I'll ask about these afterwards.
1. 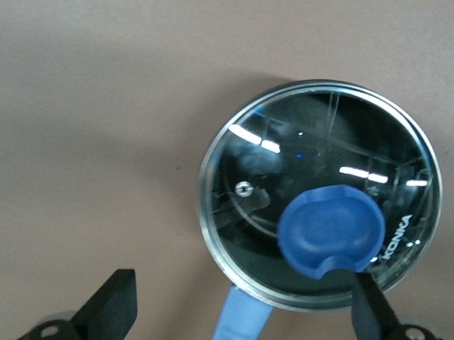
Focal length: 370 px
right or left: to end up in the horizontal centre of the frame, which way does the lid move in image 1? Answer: left
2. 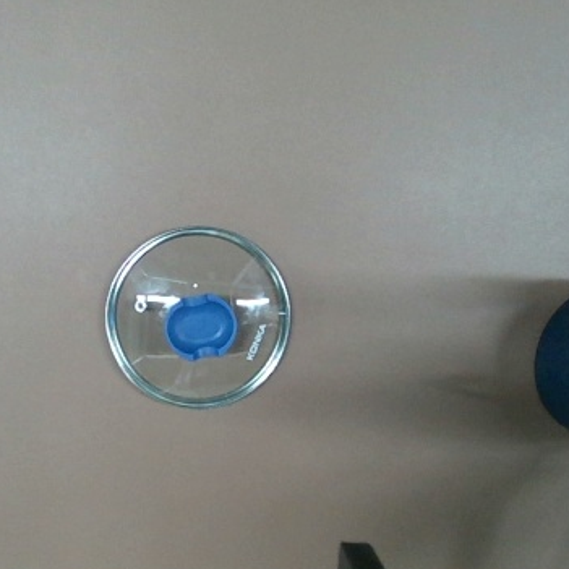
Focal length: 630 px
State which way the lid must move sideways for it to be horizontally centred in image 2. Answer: right
